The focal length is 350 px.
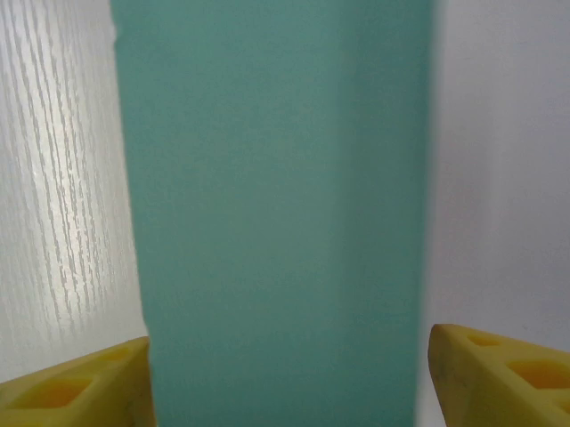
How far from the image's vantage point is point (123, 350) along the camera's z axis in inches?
3.23

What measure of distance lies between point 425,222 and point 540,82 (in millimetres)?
78

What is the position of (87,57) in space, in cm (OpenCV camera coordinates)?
(-7.7, -6.0, 13.3)

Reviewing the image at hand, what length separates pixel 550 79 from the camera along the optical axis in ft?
0.489

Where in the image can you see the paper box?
[276, 222]

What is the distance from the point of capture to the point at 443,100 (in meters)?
0.147

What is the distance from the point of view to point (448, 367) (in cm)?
8.1

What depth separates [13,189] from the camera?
0.139 meters

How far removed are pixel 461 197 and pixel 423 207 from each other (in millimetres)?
19

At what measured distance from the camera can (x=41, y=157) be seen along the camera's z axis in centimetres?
13.9

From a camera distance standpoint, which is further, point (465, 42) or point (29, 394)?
point (465, 42)

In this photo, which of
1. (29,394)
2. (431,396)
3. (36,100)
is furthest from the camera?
(431,396)

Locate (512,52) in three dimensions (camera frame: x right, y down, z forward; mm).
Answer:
(96, -68, 146)

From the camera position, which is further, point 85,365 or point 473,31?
point 473,31

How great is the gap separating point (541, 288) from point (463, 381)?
12.8 centimetres

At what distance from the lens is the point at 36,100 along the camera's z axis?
13.5 cm

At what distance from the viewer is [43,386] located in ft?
0.227
